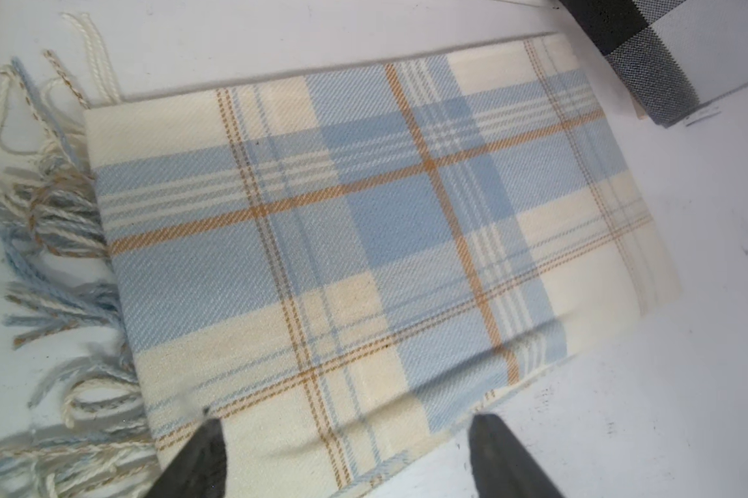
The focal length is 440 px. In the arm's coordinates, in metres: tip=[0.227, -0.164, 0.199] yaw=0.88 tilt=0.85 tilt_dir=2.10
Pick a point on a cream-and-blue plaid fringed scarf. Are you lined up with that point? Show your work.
Cream-and-blue plaid fringed scarf: pixel (367, 222)
Going straight down, the gripper lands at: (240, 375)
Error right in the image ~ 0.078 m
Error up in the image ~ 0.091 m
Image right, in the arm's axes = (cos(yaw), sin(yaw)) = (cos(0.88), sin(0.88)) = (0.637, 0.771)
Image up, in the arm's axes = (-sin(yaw), cos(yaw)) = (-0.771, 0.637)
Move = error right * image right + error up * image up = 0.078 * (0.637, 0.771) + 0.091 * (-0.771, 0.637) = (-0.020, 0.118) m
New position = tip + move = (0.227, -0.164) + (-0.020, 0.118) = (0.207, -0.046) m
Distance to move = sqrt((-0.020)**2 + 0.118**2) = 0.120 m
Lined up (within 0.02 m)? 0.120 >= 0.02, so no
